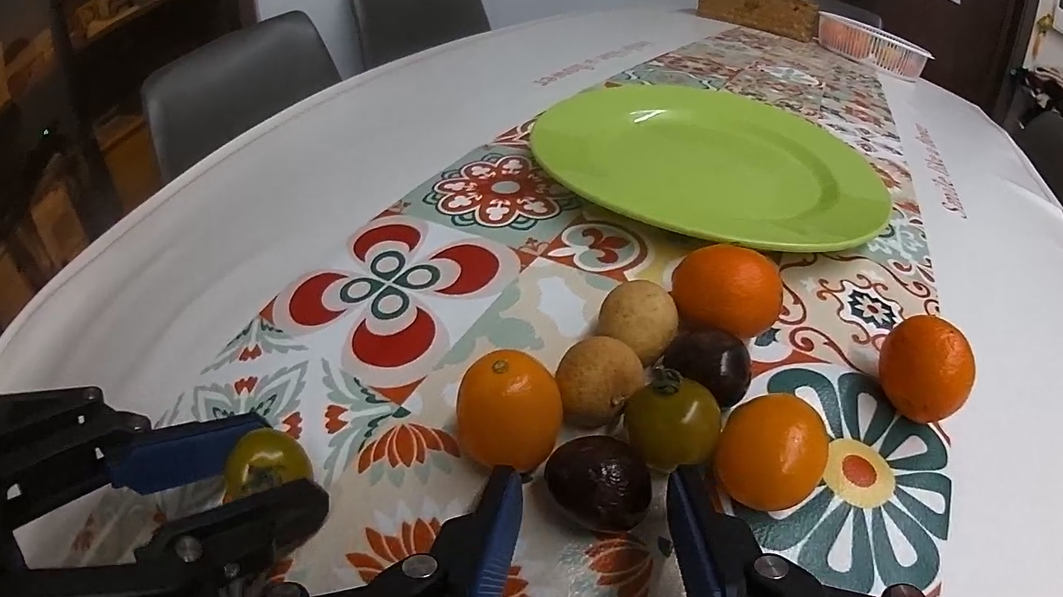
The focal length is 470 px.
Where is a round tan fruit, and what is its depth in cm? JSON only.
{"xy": [636, 312], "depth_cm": 15.2}
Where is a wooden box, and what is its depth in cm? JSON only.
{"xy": [747, 5], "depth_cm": 76.3}
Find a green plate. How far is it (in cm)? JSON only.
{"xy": [708, 164], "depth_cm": 26.8}
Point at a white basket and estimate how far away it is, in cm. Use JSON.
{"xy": [844, 37], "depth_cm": 67.5}
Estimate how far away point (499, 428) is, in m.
0.119
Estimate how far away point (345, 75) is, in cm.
82.8
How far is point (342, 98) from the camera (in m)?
0.391
